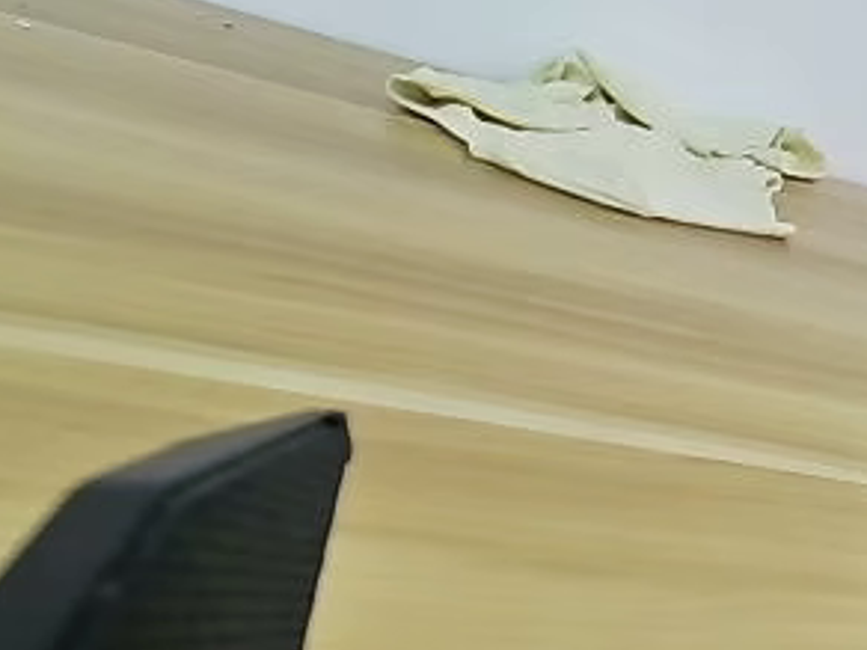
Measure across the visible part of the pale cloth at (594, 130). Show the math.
Physical size ~ 24.3 cm
Opposite edges: (420, 68), (772, 194)
Size in the image = sqrt((772 - 420)**2 + (194 - 68)**2) = 374 px
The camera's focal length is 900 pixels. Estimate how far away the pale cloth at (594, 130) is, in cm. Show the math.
Depth = focal length * physical size / size in the image = 900 * 24.3 / 374 = 58.5 cm
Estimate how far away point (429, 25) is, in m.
0.601
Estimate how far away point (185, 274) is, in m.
0.293
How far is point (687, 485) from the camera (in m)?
0.264
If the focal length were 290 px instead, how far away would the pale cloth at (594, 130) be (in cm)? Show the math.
Depth = focal length * physical size / size in the image = 290 * 24.3 / 374 = 18.8 cm
